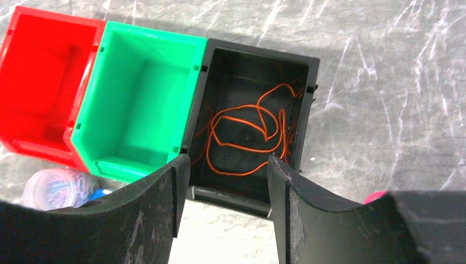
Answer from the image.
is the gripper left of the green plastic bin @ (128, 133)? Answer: No
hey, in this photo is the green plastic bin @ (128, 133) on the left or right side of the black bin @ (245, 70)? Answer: left
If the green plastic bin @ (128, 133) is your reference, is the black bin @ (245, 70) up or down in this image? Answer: up
